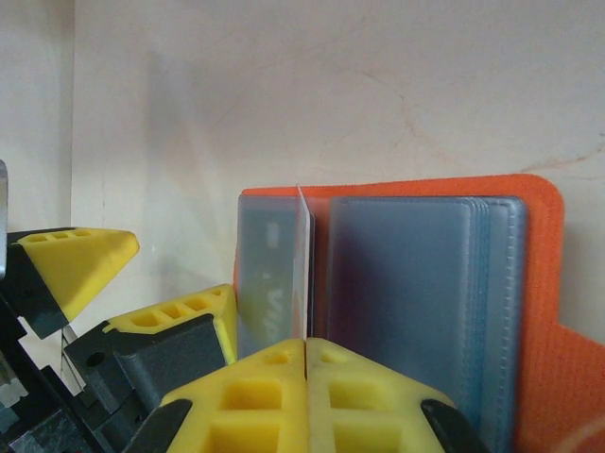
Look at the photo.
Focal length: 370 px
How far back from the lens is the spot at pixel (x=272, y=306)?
0.147 m
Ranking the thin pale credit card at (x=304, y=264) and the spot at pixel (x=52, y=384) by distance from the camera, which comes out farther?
the spot at pixel (x=52, y=384)
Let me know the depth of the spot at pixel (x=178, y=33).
0.260 m
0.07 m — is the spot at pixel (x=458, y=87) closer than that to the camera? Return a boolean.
false
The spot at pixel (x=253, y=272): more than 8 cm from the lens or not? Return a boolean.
true
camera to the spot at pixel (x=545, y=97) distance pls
0.090 m
